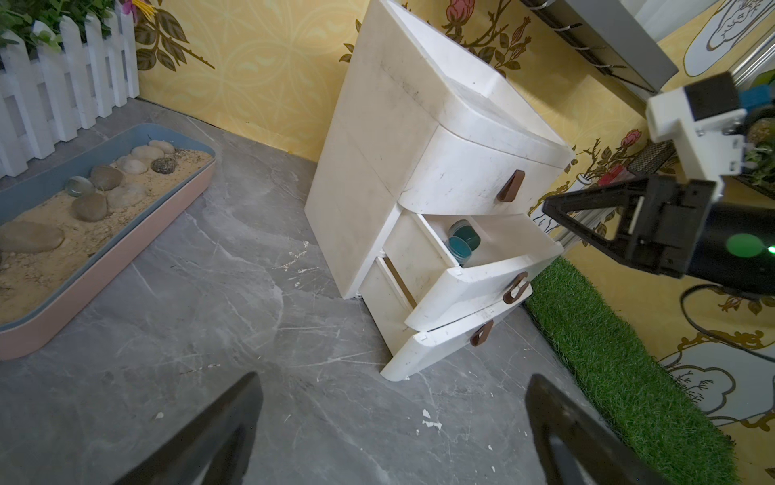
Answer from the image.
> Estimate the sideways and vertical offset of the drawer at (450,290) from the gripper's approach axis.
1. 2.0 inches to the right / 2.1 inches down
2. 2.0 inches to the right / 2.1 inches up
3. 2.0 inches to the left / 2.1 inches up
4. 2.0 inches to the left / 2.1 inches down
1. 2.0 inches to the right / 2.1 inches down
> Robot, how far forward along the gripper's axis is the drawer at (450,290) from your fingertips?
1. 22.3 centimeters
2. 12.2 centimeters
2. 12.2 centimeters
